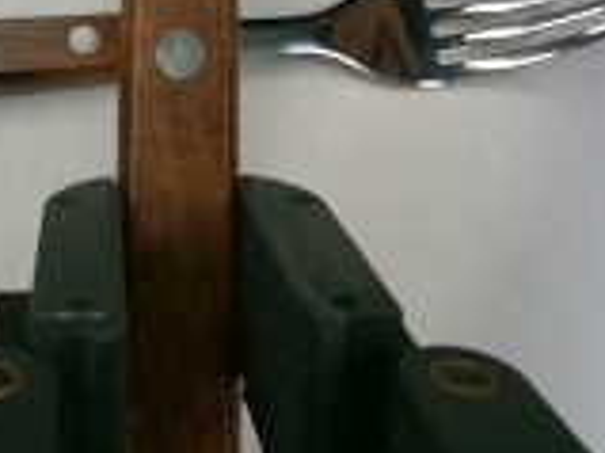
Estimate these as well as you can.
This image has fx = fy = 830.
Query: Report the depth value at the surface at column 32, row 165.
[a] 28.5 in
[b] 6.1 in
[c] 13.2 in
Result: b
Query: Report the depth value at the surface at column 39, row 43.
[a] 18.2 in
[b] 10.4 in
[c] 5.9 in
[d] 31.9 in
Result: c
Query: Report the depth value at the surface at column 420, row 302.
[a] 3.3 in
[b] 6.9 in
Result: b
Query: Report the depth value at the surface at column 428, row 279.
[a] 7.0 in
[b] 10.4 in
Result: a
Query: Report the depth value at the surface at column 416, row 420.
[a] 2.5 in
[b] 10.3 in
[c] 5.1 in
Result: a
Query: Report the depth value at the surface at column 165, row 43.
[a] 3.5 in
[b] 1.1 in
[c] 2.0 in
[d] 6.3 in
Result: a
